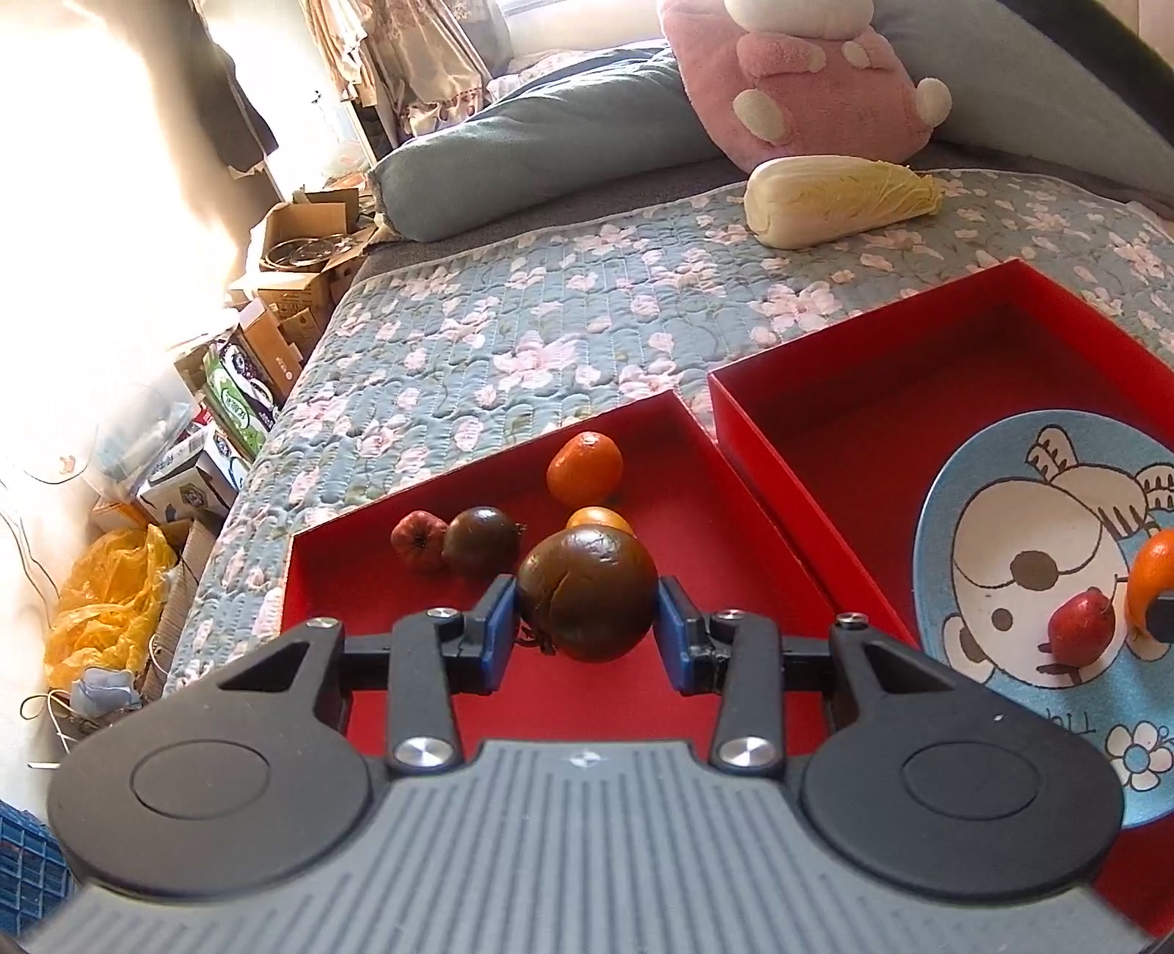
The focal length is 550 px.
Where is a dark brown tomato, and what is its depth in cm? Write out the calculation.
Pixel: (587, 595)
Edge pixels: (586, 523), (589, 662)
Size in pixels = sqrt((589 - 586)^2 + (662 - 523)^2) = 139 px
Real size ≈ 3.7 cm
Distance from the camera = focal length * real size / size in pixels = 550 * 3.7 / 139 = 14.6 cm
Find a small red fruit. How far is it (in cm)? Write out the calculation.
Pixel: (417, 541)
Edge pixels: (416, 571), (421, 511)
Size in pixels = sqrt((421 - 416)^2 + (571 - 511)^2) = 60 px
Real size ≈ 3.1 cm
Distance from the camera = focal length * real size / size in pixels = 550 * 3.1 / 60 = 28.4 cm
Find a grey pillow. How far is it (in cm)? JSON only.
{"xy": [529, 169], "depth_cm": 62.5}
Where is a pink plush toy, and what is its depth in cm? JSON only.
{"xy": [799, 80], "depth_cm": 46.2}
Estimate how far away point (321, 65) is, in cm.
140.4
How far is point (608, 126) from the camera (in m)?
0.61
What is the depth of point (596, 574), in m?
0.14
